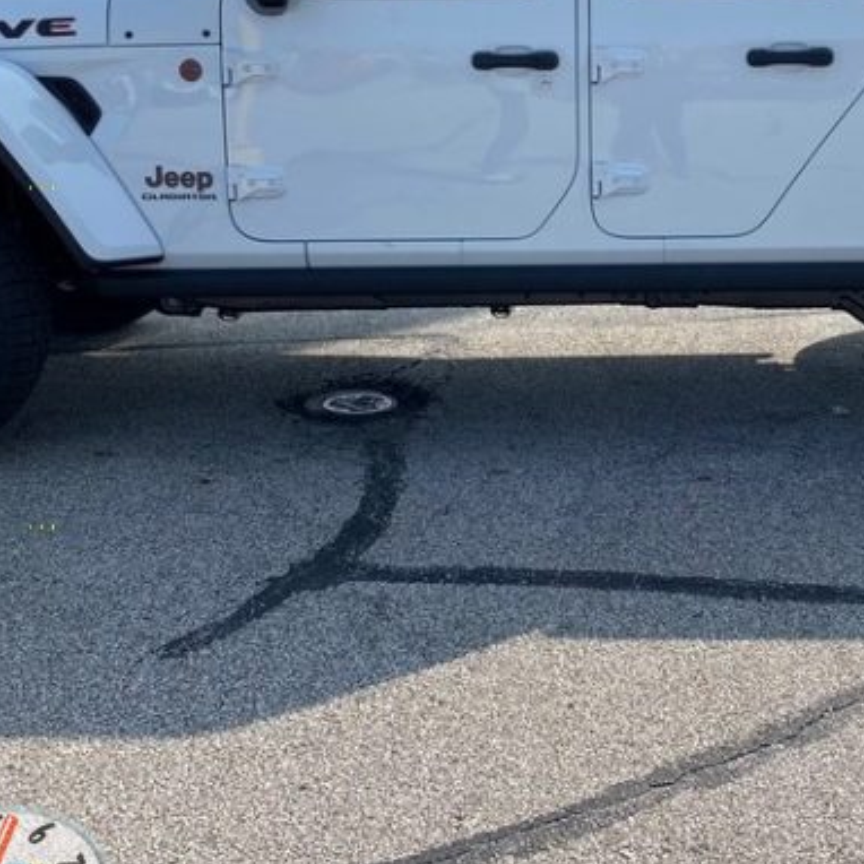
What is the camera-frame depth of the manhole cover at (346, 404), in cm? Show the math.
Edge pixels: (303, 405), (400, 404)
Physical size across the view ~ 35.3 cm
Apparent size = sqrt((400 - 303)**2 + (405 - 404)**2) = 97 px
Focal length ~ 1620 px
Depth = focal length * physical size / apparent size = 1620 * 35.3 / 97 = 589.5 cm
